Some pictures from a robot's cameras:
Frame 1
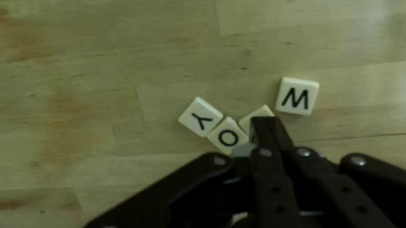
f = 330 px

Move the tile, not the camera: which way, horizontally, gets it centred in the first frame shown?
left
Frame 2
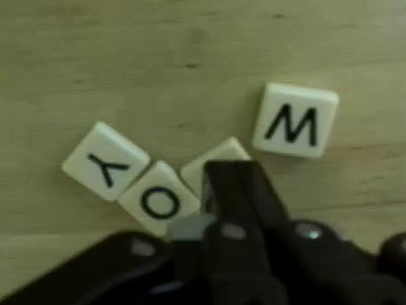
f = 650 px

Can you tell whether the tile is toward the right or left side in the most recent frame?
right
